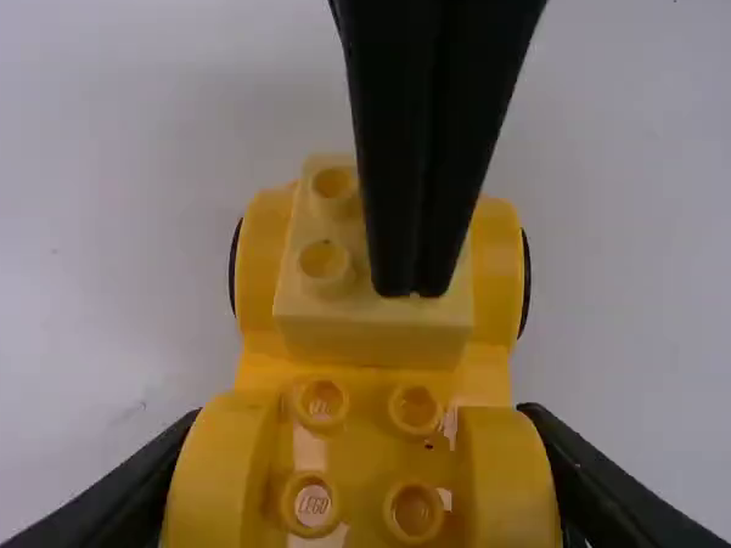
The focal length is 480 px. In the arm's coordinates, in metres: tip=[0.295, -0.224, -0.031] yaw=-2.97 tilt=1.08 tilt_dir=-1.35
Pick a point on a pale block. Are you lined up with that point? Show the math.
Pale block: at (371, 335)
Going straight down, the gripper lands at: (364, 433)
Error right in the image ~ 0.004 m
Error up in the image ~ 0.010 m
Image right, in the arm's axes = (cos(yaw), sin(yaw)) = (cos(-2.97), sin(-2.97)) = (-0.985, -0.171)
Image up, in the arm's axes = (-sin(yaw), cos(yaw)) = (0.171, -0.985)
Move = error right * image right + error up * image up = 0.004 * (-0.985, -0.171) + 0.010 * (0.171, -0.985) = (-0.002, -0.011) m
Goal = tip + move = (0.295, -0.224) + (-0.002, -0.011) = (0.293, -0.235) m
Length of the move = sqrt((-0.002)**2 + (-0.011)**2) = 0.011 m
Lined up (within 0.02 m)? 0.011 < 0.02, so yes
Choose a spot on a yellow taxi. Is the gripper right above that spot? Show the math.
Yellow taxi: at (225, 474)
Going straight down, the gripper lands at: (364, 433)
Error right in the image ~ -0.018 m
Error up in the image ~ -0.012 m
Image right, in the arm's axes = (cos(yaw), sin(yaw)) = (cos(-2.97), sin(-2.97)) = (-0.985, -0.171)
Image up, in the arm's axes = (-sin(yaw), cos(yaw)) = (0.171, -0.985)
Move = error right * image right + error up * image up = -0.018 * (-0.985, -0.171) + (-0.012) * (0.171, -0.985) = (0.016, 0.015) m
Goal = tip + move = (0.295, -0.224) + (0.016, 0.015) = (0.311, -0.209) m
Length of the move = sqrt(0.016**2 + 0.015**2) = 0.022 m
Lined up (within 0.02 m)? 0.022 >= 0.02, so no
